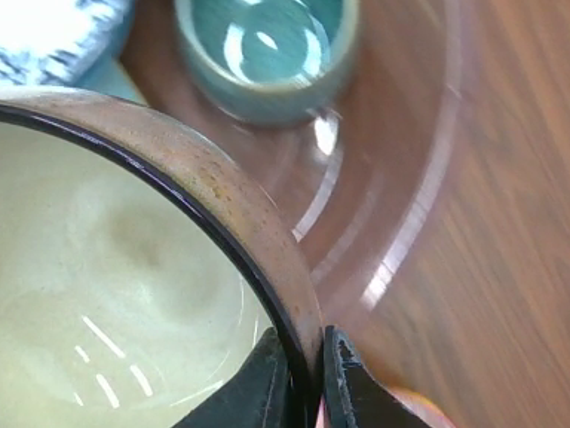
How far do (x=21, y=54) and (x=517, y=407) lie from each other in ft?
1.29

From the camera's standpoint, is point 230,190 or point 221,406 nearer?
point 221,406

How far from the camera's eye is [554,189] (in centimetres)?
40.6

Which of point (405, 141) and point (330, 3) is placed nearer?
point (330, 3)

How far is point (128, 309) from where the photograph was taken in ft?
0.61

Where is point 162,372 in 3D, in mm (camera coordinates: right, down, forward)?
(-39, 50, 182)

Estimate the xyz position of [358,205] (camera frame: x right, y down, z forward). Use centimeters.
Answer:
(5.1, -0.5, 40.6)

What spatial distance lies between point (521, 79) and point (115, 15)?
0.27 meters

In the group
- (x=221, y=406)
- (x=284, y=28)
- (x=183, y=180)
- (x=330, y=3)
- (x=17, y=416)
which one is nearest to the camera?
(x=221, y=406)

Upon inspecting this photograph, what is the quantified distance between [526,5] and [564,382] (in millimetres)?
268

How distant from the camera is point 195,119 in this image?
40.5 cm

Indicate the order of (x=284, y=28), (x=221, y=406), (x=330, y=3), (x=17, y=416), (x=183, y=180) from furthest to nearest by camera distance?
1. (x=284, y=28)
2. (x=330, y=3)
3. (x=17, y=416)
4. (x=183, y=180)
5. (x=221, y=406)

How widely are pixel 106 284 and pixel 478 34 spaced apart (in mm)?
325

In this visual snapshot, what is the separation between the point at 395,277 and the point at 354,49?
15.8 cm

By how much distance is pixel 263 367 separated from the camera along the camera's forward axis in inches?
4.35

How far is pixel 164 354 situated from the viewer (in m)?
0.18

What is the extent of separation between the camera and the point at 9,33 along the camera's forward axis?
1.100 feet

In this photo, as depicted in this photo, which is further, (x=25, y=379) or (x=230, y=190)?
(x=25, y=379)

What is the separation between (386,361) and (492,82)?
0.682 feet

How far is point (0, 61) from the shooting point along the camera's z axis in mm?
333

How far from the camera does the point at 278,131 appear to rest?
1.330 feet

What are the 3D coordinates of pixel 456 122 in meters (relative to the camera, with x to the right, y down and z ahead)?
(0.119, -0.063, 0.406)

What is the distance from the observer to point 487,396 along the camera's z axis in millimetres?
404
